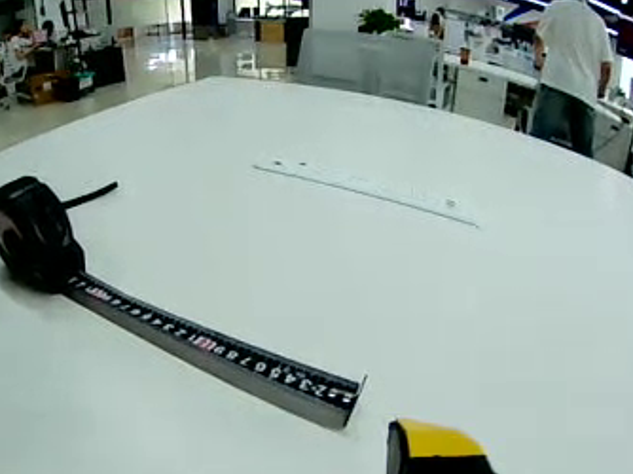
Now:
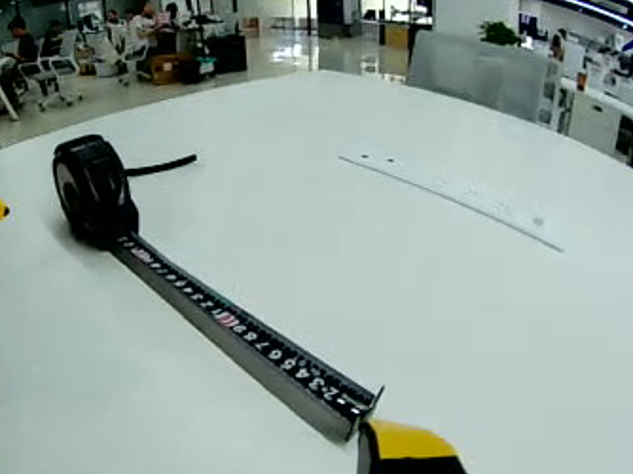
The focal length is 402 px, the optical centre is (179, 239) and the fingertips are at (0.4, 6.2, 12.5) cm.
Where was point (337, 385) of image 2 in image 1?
[324, 382]
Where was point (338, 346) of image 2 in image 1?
[308, 347]
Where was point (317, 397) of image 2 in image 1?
[310, 396]
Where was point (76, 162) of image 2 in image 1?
[18, 208]
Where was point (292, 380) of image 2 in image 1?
[283, 386]
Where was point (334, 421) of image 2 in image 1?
[331, 413]
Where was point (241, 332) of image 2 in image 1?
[222, 353]
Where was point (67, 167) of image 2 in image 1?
[6, 214]
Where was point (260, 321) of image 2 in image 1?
[237, 339]
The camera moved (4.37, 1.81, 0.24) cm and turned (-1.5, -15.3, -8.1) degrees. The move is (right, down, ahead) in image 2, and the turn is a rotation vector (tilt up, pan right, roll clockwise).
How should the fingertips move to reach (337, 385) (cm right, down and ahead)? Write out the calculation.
In image 1: (324, 382)
Lens distortion: noticeable, but triangulation still works here
Corrected for the turn = (324, 382) rotated by (1.5, 15.3, 8.1) degrees = (434, 419)
Parallax in x = 434 - 337 = 97 px
Pixels from centre = 434 - 179 = 255 px
Depth = (focal length * move right - pixels from centre * move ahead) / parallax = (402 * 4.37 - 255 * 0.24) / 97 = (1756.74 - 61.2) / 97 = 1695.54 / 97 = 17.5 cm
Right of the camera: about 7.7 cm
Down from the camera: about 7.1 cm
Offset = (right, down, depth) - fingertips = (7.7, 7.1, 17.5) - (0.4, 6.2, 12.5) = (7.3, 0.9, 5.0) cm
Is that point where the fingertips would close? no
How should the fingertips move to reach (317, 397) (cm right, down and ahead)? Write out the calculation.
In image 1: (310, 396)
Lens distortion: noticeable, but triangulation still works here
Corrected for the turn = (310, 396) rotated by (1.5, 15.3, 8.1) degrees = (413, 430)
Parallax in x = 413 - 317 = 96 px
Pixels from centre = 413 - 179 = 234 px
Depth = (focal length * move right - pixels from centre * move ahead) / parallax = (402 * 4.37 - 234 * 0.24) / 96 = (1756.74 - 56.16) / 96 = 1700.58 / 96 = 17.7 cm
Right of the camera: about 6.7 cm
Down from the camera: about 7.7 cm
Offset = (right, down, depth) - fingertips = (6.7, 7.7, 17.7) - (0.4, 6.2, 12.5) = (6.3, 1.5, 5.2) cm
Is that point where the fingertips would close? no
